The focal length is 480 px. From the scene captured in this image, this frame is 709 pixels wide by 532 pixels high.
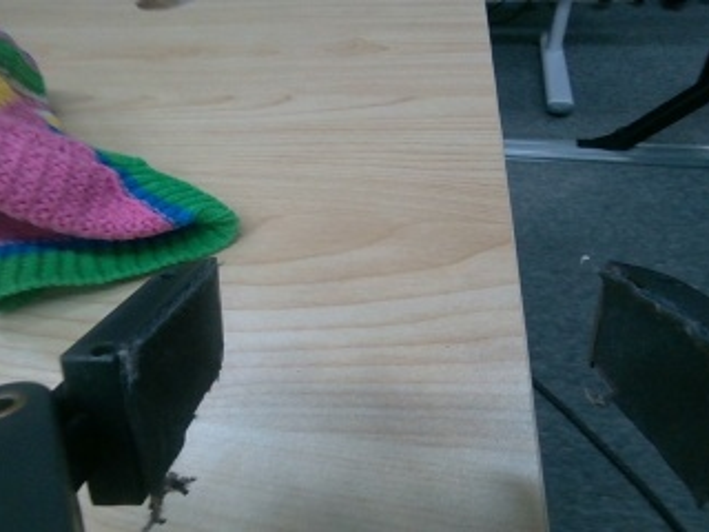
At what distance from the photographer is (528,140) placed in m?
1.238

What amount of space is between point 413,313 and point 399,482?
0.054 meters

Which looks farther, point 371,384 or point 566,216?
point 566,216

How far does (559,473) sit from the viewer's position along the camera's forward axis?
0.698 meters

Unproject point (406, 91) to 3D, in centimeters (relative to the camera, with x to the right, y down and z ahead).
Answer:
(2.8, -9.3, 25.8)

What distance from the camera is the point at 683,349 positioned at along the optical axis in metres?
0.070

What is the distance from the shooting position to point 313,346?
151mm

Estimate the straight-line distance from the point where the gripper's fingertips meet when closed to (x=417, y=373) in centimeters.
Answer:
4.0

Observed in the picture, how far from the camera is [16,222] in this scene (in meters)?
0.174

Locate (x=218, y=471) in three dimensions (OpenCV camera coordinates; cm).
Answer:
(-3.6, 5.4, 12.7)

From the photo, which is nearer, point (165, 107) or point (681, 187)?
point (165, 107)

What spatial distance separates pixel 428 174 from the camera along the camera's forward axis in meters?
0.208

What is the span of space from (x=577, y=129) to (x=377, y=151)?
1221mm

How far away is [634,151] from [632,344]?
128.7 cm

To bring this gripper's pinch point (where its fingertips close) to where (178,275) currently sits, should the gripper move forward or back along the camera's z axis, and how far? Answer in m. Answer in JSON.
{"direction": "back", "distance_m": 0.023}

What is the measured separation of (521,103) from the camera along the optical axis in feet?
4.492

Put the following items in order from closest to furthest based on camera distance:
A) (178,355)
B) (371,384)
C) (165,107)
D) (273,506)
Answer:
(178,355), (273,506), (371,384), (165,107)

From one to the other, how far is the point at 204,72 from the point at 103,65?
0.074m

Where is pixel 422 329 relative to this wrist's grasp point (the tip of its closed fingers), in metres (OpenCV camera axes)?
(0.012, 0.014, 0.041)

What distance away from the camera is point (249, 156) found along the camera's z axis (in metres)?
0.225

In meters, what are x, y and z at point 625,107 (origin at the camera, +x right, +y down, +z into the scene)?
(0.751, -0.439, 1.318)

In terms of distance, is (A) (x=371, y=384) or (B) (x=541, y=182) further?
(B) (x=541, y=182)

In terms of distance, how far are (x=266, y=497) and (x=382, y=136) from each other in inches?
6.52

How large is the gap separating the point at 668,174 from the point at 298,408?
4.115 feet

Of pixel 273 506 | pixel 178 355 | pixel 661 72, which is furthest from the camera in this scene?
pixel 661 72

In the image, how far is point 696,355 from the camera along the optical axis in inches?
2.66

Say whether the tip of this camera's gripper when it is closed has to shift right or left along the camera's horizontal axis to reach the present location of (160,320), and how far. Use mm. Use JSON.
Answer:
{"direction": "left", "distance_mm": 39}
